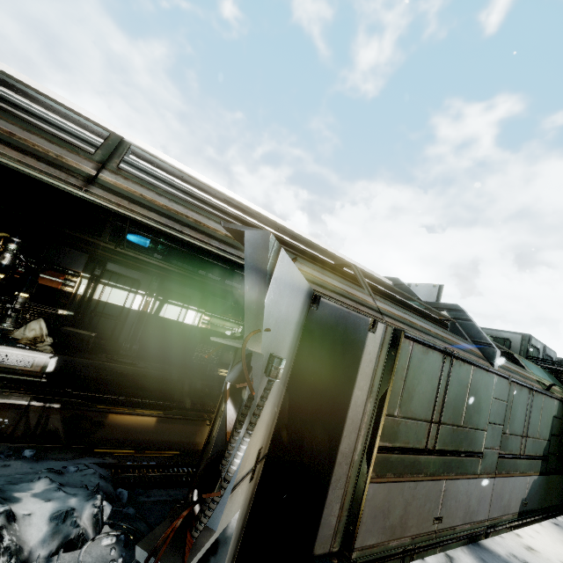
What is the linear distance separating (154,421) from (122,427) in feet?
2.48

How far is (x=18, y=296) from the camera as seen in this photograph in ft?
22.2

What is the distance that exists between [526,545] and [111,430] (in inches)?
316

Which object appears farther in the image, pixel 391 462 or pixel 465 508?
pixel 465 508

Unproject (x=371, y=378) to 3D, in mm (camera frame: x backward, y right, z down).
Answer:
(-3502, 1122, 1209)

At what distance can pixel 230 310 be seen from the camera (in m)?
11.3

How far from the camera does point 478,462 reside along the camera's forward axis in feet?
15.6

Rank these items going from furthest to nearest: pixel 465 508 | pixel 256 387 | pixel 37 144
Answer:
pixel 465 508 > pixel 37 144 > pixel 256 387

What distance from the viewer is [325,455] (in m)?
3.12

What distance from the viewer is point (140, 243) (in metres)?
8.66

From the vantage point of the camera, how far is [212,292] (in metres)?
9.90

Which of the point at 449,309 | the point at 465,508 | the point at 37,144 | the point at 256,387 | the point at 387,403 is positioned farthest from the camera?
the point at 449,309

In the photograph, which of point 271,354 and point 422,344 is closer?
point 271,354

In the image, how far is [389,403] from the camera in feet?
11.4

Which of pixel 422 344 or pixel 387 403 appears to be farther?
pixel 422 344

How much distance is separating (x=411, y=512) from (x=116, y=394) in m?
6.46

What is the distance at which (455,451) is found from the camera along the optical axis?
4.34 m

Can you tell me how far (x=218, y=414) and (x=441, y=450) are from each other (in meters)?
3.48

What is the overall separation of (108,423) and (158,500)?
2.95 m

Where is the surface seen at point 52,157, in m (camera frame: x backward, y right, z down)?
(-2.07, -1.69, -0.91)

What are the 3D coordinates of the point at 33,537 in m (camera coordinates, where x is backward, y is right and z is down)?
(-2.26, -1.98, 2.05)

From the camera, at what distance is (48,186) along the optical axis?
6051 millimetres

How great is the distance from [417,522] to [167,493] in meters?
3.49
